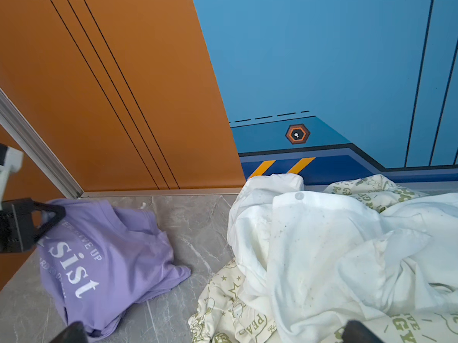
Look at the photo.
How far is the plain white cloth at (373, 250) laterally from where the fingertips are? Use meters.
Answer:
0.162 meters to the right
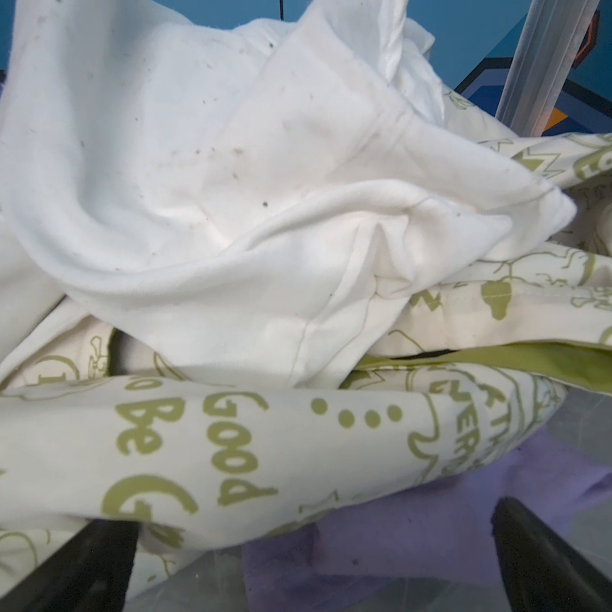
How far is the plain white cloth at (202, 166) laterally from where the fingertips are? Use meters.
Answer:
0.035 meters to the left
